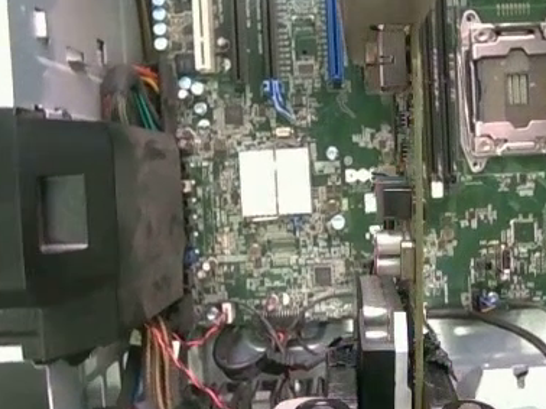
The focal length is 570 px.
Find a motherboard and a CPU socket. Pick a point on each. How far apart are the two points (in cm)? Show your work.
Motherboard: pixel (538, 156), depth ≈ 36.9 cm
CPU socket: pixel (514, 70), depth ≈ 36.4 cm
Difference across the image ≈ 5.8 cm
Depth difference = 36.9 − 36.4 = 0.5 cm
Distance = √(difference across the image² + depth difference²) = √(5.8² + 0.5²) = 5.8 cm
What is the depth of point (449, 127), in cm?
36.4
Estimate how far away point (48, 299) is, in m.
0.227
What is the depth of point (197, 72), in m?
0.359
